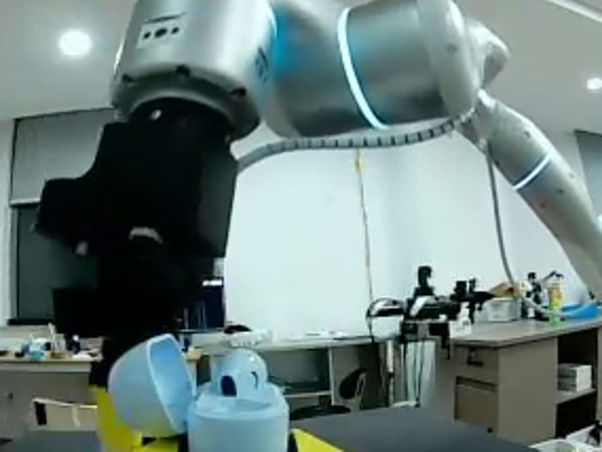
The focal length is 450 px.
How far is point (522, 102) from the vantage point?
3249mm

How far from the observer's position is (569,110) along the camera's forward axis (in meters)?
3.358

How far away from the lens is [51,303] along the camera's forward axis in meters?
2.473

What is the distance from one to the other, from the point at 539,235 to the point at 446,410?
2009 millimetres

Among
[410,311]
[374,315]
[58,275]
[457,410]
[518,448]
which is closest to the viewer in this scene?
[518,448]

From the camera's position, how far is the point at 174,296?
0.745 ft

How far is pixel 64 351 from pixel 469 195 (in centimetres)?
303.3

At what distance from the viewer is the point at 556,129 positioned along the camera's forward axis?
3705mm

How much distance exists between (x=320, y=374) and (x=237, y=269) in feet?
2.944

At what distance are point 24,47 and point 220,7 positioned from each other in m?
2.484

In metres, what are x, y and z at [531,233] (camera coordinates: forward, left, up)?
(3.342, -1.917, -0.022)

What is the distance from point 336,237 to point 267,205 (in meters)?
0.537

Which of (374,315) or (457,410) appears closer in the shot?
(457,410)

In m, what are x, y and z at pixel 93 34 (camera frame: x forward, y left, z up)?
(2.093, 1.088, 1.082)

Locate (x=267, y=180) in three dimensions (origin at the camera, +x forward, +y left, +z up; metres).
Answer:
(3.162, 0.237, 0.325)

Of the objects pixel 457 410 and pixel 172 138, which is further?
pixel 457 410

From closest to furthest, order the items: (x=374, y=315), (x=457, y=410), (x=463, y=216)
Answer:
(x=457, y=410) < (x=374, y=315) < (x=463, y=216)

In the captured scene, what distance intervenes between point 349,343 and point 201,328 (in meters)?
0.918

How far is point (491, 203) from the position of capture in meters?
3.330

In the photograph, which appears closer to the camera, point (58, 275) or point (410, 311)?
point (410, 311)

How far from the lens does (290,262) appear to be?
304.4 centimetres

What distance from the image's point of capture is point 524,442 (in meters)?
1.624

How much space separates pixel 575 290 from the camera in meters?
3.258
